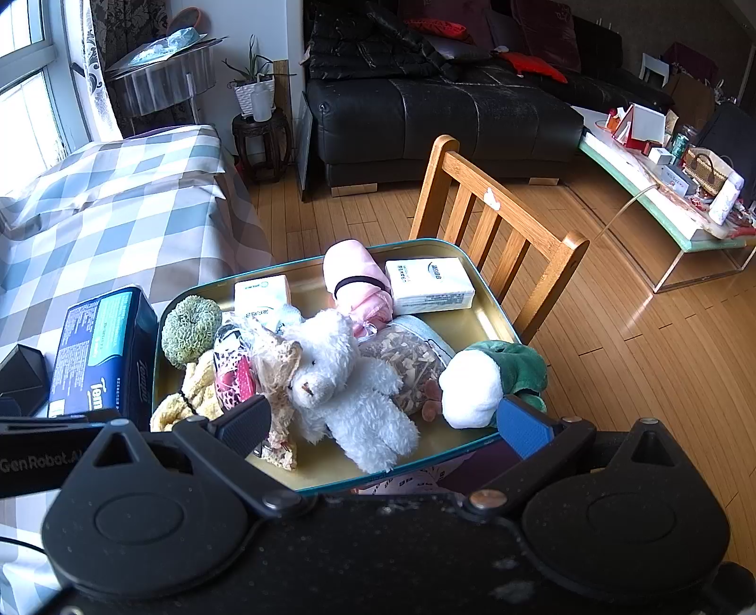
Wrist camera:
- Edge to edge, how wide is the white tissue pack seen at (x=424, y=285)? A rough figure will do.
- The white tissue pack seen at (x=424, y=285): about 5 cm.
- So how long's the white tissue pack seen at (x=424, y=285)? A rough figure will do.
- around 7 cm
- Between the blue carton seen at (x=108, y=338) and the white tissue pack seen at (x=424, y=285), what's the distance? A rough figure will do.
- Looks like 28 cm.
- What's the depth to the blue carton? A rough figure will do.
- 22 cm, roughly.
